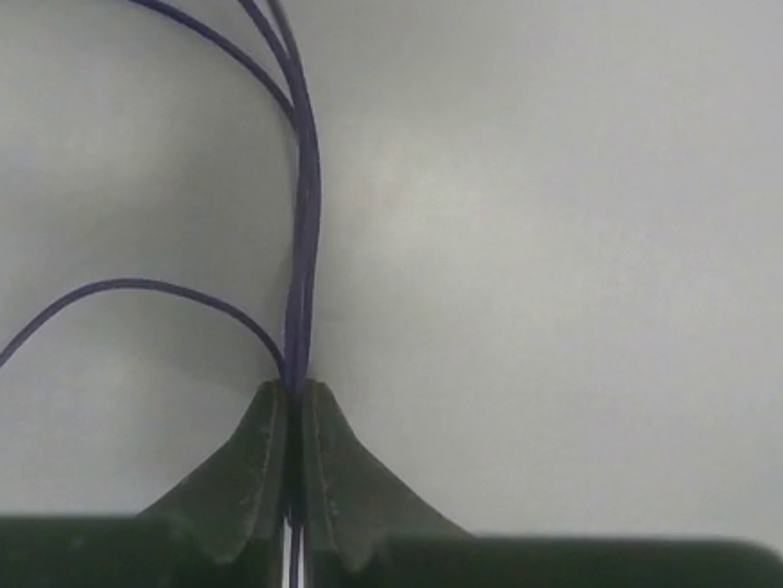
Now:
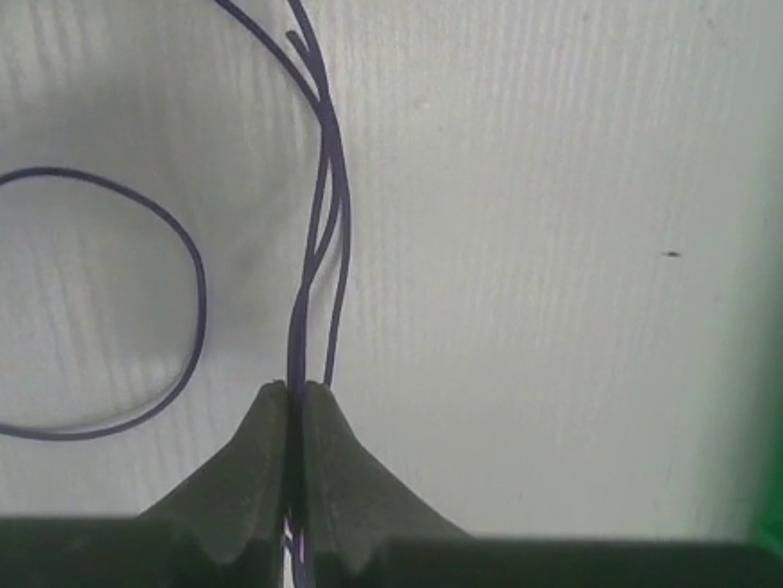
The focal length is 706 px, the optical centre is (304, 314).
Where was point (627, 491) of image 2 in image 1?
out of view
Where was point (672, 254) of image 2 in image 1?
out of view
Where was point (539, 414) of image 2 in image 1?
out of view
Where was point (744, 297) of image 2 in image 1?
out of view
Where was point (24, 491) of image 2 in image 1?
out of view
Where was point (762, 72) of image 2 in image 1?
out of view
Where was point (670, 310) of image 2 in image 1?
out of view
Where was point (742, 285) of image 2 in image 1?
out of view
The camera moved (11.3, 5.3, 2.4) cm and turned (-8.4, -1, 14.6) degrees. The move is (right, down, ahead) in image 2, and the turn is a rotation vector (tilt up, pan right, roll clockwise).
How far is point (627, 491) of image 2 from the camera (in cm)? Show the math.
In image 1: out of view, so can't triangulate
Depth ≈ 22.5 cm
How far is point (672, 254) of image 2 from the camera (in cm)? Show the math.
In image 1: out of view, so can't triangulate
Depth ≈ 20.0 cm
